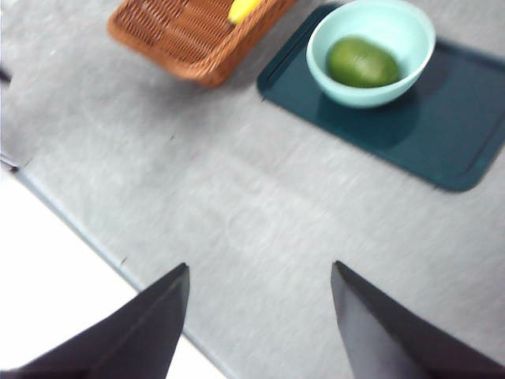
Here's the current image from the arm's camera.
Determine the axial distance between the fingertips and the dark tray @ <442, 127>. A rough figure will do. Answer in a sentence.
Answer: Moving straight along its axis, the tool tip reaches the level of the dark tray @ <442, 127> after 10 in.
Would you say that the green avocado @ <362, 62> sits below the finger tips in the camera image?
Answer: No.
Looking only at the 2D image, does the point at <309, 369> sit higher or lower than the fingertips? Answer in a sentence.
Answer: In the 2D image, the point at <309, 369> appears lower than the fingertips.
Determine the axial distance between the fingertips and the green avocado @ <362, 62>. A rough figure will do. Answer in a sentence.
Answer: Moving straight along its axis, the tool tip reaches the level of the green avocado @ <362, 62> after 11 in.
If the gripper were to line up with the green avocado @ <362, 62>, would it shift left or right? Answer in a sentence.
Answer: From the hand's current position, the green avocado @ <362, 62> is to the right.
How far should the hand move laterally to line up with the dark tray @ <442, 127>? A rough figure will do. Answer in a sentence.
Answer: The left/right gap between the gripper fingers and the dark tray @ <442, 127> measures 7 in to the right.
